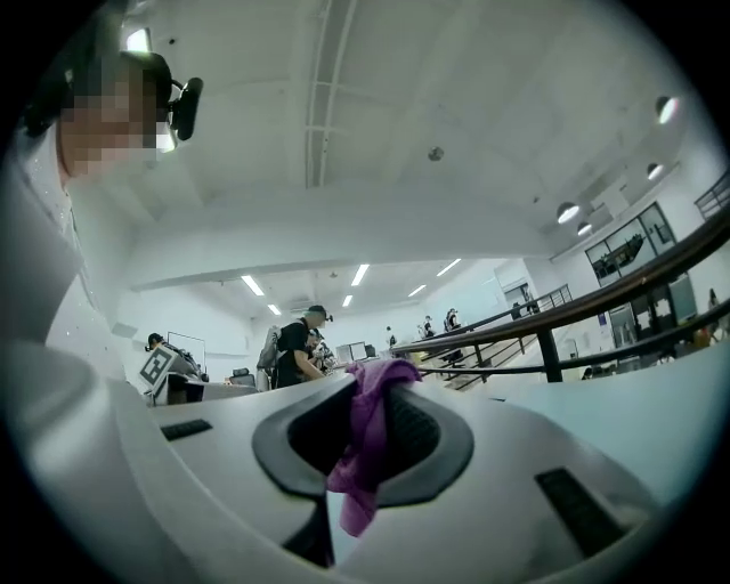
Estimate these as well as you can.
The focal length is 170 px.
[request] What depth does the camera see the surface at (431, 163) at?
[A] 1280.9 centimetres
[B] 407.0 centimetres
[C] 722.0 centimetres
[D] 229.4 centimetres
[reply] [D]
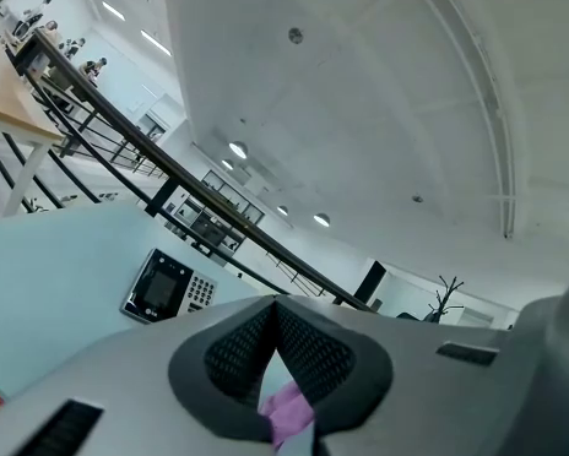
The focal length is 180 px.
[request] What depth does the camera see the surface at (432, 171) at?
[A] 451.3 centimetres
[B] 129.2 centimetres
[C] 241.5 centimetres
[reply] [C]
